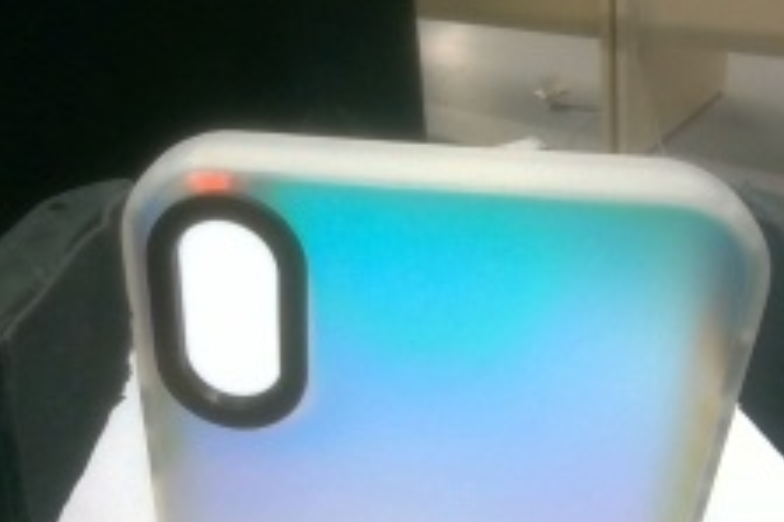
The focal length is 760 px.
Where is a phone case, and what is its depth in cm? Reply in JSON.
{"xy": [467, 443], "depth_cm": 8.6}
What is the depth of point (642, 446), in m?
0.08
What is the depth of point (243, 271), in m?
0.08
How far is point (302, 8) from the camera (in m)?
1.55
